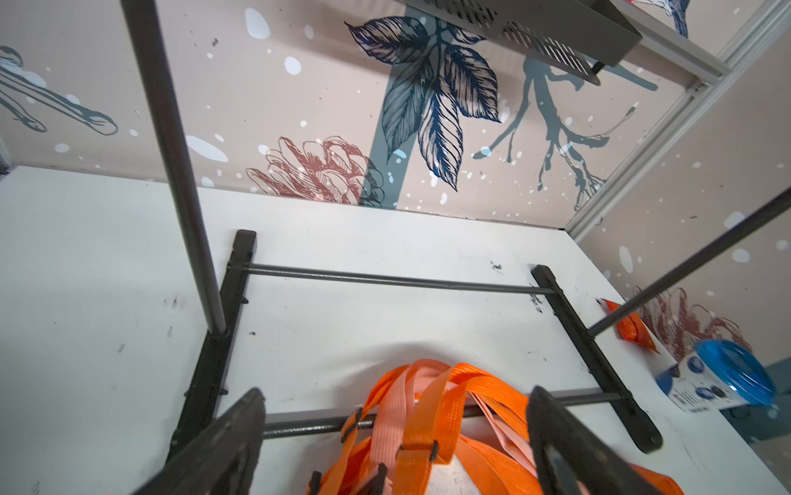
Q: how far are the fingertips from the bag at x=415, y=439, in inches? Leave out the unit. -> 5.8
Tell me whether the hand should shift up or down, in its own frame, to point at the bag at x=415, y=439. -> down
